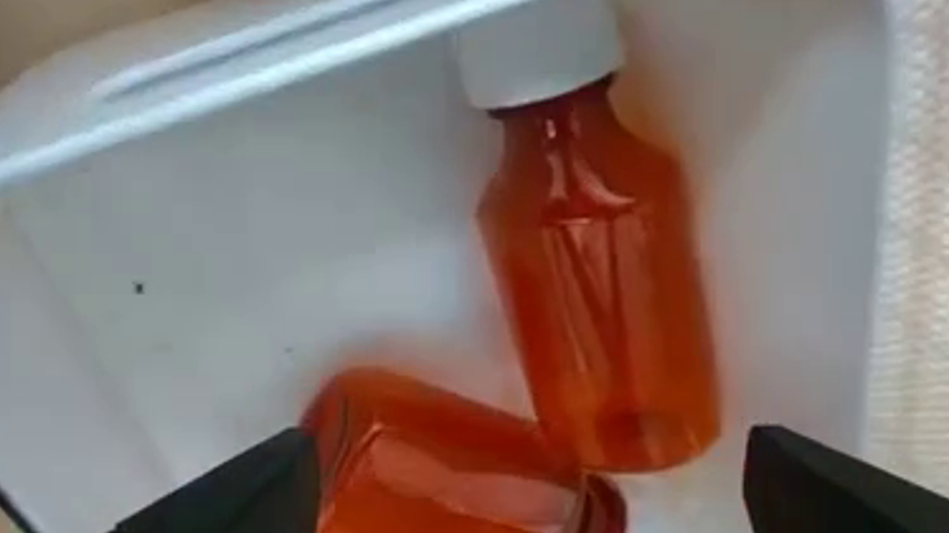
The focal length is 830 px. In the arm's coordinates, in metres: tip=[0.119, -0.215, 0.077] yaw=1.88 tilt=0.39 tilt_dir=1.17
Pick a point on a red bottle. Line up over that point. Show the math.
Red bottle: at (452, 496)
Going straight down, the gripper lands at: (391, 183)
Offset right in the picture ≈ 0.002 m
Offset up in the picture ≈ -0.060 m
Picture right, in the arm's axes = (cos(yaw), sin(yaw)) = (cos(1.88), sin(1.88)) = (-0.304, 0.953)
Picture up, in the arm's axes = (-sin(yaw), cos(yaw)) = (-0.953, -0.304)
Move = offset right × picture right + offset up × picture up = 0.002 × (-0.304, 0.953) + (-0.060) × (-0.953, -0.304) = (0.057, 0.020) m
Goal = tip + move = (0.119, -0.215) + (0.057, 0.020) = (0.176, -0.195) m
Distance to move = √(0.057² + 0.020²) = 0.060 m
Already lined up (within 0.02 m)? 0.060 ≥ 0.02, so no
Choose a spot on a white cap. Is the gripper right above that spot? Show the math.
White cap: at (539, 49)
Going straight down, the gripper lands at: (391, 183)
Offset right in the picture ≈ 0.027 m
Offset up in the picture ≈ 0.031 m
Picture right, in the arm's axes = (cos(yaw), sin(yaw)) = (cos(1.88), sin(1.88)) = (-0.304, 0.953)
Picture up, in the arm's axes = (-sin(yaw), cos(yaw)) = (-0.953, -0.304)
Move = offset right × picture right + offset up × picture up = 0.027 × (-0.304, 0.953) + 0.031 × (-0.953, -0.304) = (-0.038, 0.016) m
Goal = tip + move = (0.119, -0.215) + (-0.038, 0.016) = (0.081, -0.199) m
Distance to move = √((-0.038)² + 0.016²) = 0.041 m
Lined up (within 0.02 m)? 0.041 ≥ 0.02, so no
